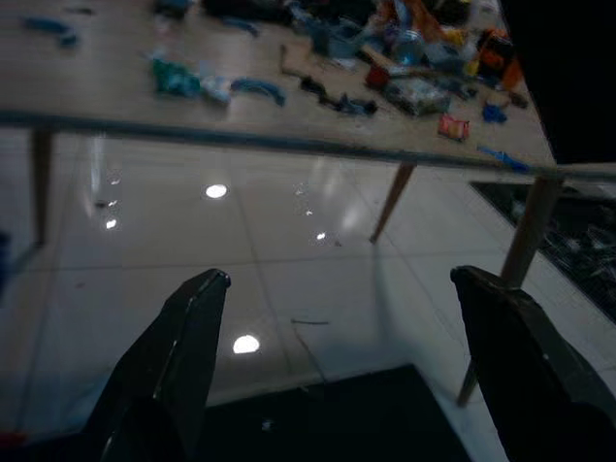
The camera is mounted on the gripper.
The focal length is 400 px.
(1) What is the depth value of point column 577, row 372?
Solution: around 67mm
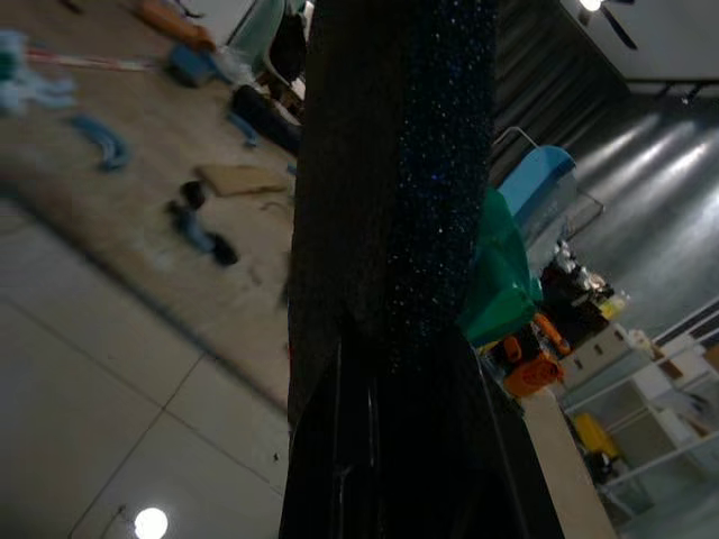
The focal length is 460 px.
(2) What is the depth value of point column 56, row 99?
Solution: around 376mm
